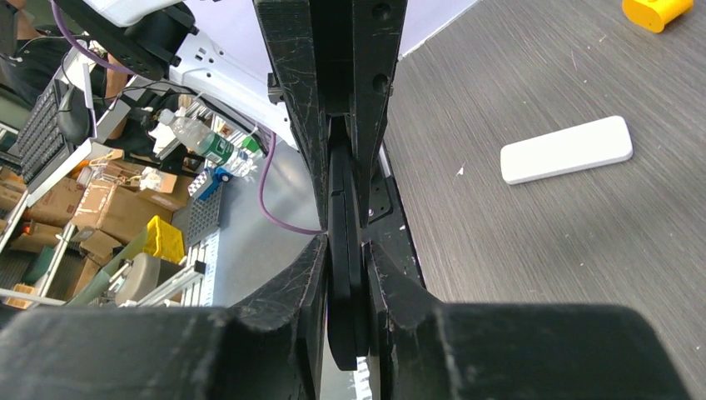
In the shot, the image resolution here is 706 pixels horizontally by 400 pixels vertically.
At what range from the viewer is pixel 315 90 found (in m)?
0.17

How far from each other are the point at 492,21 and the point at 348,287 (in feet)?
2.09

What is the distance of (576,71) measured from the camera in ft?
1.54

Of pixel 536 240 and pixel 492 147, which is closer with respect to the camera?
pixel 536 240

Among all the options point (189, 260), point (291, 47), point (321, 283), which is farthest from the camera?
point (189, 260)

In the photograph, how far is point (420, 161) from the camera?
57.1 centimetres

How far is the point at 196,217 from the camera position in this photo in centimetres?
94.0

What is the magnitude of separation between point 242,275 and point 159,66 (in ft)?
1.44

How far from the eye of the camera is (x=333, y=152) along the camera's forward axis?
0.18 metres

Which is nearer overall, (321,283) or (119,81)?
(321,283)

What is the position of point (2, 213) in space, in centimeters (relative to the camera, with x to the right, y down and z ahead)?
(-292.4, 10.3, 295.7)

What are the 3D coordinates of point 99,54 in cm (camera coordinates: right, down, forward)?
(-39.9, -22.9, 55.6)

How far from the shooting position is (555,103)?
0.47 m

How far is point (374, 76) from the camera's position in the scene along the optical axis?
17.0cm

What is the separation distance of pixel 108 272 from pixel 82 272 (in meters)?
1.19

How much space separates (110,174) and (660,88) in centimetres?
374.7

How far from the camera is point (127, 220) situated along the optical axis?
2.68m
